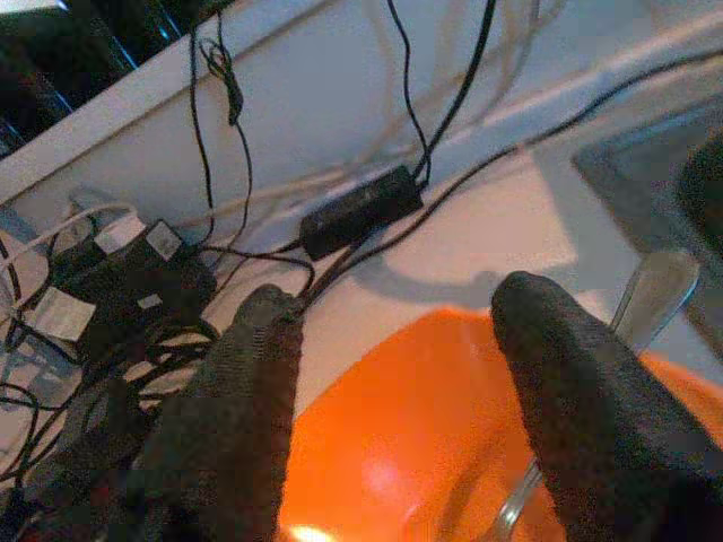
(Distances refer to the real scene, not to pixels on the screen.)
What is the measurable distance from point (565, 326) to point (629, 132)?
390 mm

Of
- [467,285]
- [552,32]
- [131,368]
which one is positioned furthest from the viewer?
[131,368]

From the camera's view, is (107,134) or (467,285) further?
(107,134)

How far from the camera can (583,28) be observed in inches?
15.76

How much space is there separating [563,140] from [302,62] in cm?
25.8

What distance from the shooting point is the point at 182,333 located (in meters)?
0.47

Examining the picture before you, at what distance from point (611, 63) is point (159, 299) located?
1.655 feet

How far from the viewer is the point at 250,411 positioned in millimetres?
67

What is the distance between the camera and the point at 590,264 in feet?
0.99

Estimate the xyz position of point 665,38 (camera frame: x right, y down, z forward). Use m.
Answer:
(0.270, -0.211, 0.401)

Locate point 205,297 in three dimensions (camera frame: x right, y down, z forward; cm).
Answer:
(-18.5, 2.9, 52.4)

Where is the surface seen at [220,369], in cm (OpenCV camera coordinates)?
(-2.3, 1.5, 7.1)

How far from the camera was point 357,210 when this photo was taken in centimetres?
45.9

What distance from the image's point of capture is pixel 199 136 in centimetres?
47.3

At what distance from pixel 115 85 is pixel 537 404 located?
19.77 inches

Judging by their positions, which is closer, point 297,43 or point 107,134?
point 297,43

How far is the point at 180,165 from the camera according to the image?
19.84 inches

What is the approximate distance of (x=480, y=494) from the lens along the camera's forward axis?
209 millimetres

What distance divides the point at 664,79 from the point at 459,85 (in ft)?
0.62

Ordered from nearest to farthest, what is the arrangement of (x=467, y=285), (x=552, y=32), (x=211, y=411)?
(x=211, y=411) → (x=467, y=285) → (x=552, y=32)

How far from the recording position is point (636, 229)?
0.999 feet

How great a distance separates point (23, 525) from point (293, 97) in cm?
41.5

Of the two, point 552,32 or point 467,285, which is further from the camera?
point 552,32
